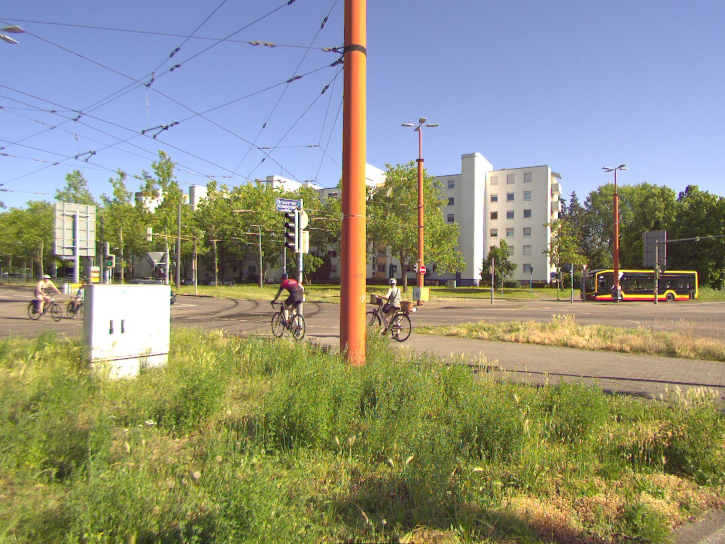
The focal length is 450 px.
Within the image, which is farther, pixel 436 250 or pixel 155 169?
pixel 436 250

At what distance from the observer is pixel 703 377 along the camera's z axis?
22.2ft

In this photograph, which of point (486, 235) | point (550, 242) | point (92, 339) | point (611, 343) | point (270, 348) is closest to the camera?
point (92, 339)

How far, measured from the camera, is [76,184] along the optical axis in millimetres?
57309

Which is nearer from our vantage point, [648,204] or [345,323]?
[345,323]

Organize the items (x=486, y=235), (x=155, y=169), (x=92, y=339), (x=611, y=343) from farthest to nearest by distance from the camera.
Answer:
(x=486, y=235) → (x=155, y=169) → (x=611, y=343) → (x=92, y=339)

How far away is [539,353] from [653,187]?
8092 cm

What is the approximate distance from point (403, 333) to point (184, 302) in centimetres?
2281

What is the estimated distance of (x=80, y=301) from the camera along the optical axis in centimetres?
671

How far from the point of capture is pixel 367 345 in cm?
759

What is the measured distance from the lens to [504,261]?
58.6 metres

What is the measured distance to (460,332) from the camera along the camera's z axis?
12728 mm

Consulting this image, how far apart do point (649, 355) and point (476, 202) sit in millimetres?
63617

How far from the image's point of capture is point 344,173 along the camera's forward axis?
7649mm

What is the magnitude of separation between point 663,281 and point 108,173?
6156 centimetres

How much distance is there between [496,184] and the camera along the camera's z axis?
72.2 meters

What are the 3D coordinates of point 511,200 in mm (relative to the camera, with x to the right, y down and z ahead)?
(24027, -10992, 71009)

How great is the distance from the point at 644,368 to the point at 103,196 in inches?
2218

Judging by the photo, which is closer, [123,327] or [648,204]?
[123,327]

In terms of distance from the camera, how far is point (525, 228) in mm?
69987

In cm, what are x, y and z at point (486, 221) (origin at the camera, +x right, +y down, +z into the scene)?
(2059, -806, 7297)

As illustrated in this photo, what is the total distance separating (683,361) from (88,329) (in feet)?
33.4

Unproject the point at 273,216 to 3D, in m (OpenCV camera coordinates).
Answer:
(-12.17, -7.36, 61.64)
